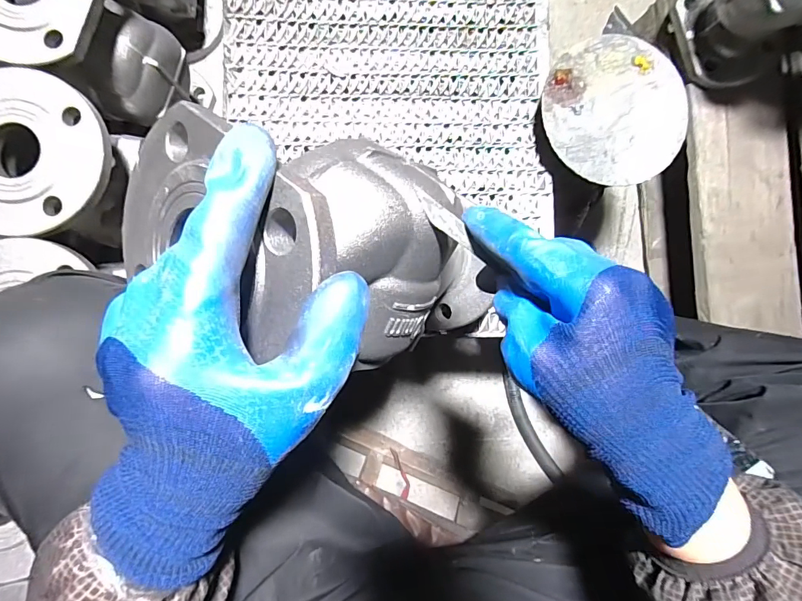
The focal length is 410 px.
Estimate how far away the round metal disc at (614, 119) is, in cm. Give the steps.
Edge pixels: (612, 33), (612, 186)
Actual span: about 17.2 cm
Span in the image = 186 - 33 = 153 px
Depth = focal length * actual span / span in the image = 410 * 17.2 / 153 = 46.1 cm
